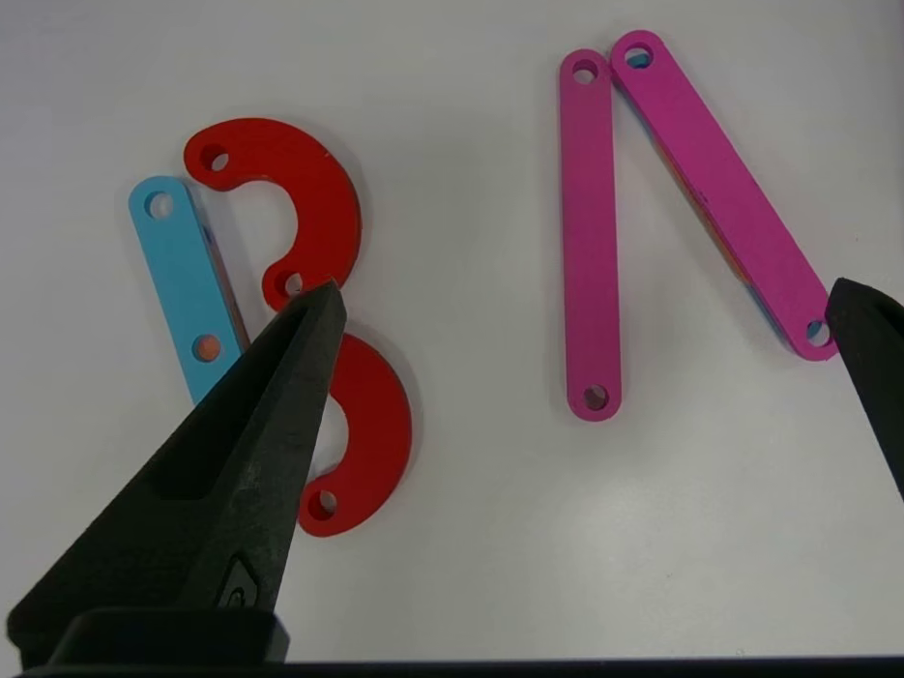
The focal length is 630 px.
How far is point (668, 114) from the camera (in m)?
0.211
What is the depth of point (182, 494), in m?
0.074
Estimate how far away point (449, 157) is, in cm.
21.9
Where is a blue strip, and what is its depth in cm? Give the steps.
Location: (182, 282)
Endpoints: (156, 295), (219, 274)
Apparent size = sqrt((219 - 156)^2 + (295 - 274)^2) = 66 px
True size: about 2.2 cm
Distance = focal length * true size / apparent size = 630 * 2.2 / 66 = 21.0 cm
